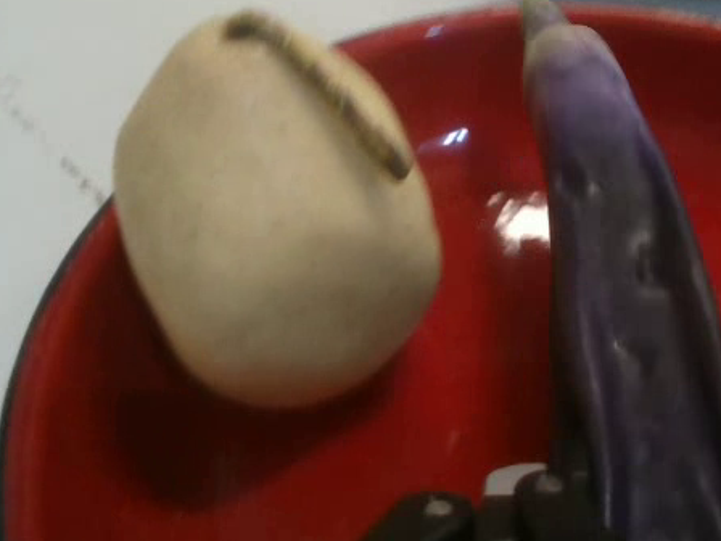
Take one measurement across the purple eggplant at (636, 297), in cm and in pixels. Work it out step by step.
True span: about 2.9 cm
Edge pixels: (553, 315), (709, 283)
Span in pixels = sqrt((709 - 553)^2 + (315 - 283)^2) = 159 px
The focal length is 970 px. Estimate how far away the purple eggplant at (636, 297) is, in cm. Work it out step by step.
Distance = focal length * true span / span in pixels = 970 * 2.9 / 159 = 17.7 cm
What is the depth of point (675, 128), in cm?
28.7
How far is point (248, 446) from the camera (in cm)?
23.5
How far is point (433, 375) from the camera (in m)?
0.25
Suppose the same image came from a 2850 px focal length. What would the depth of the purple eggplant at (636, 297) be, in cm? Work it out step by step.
Distance = focal length * true span / span in pixels = 2850 * 2.9 / 159 = 52.0 cm
